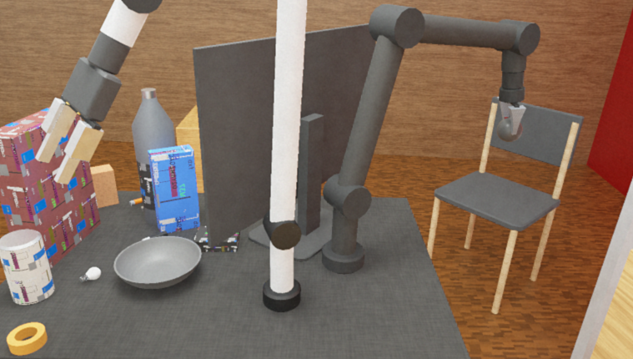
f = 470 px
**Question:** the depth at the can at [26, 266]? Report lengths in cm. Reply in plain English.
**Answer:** About 80.3 cm.

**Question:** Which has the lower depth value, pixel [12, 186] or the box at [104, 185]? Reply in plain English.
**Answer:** pixel [12, 186]

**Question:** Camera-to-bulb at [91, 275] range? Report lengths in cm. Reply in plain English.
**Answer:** Estimated at 89.4 cm.

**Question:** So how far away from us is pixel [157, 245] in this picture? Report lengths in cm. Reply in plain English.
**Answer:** Maybe 97.4 cm.

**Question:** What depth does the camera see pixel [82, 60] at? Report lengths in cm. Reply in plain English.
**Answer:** Approximately 62.1 cm.

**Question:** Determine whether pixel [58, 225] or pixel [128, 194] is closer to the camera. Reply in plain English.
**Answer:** I'd say pixel [58, 225].

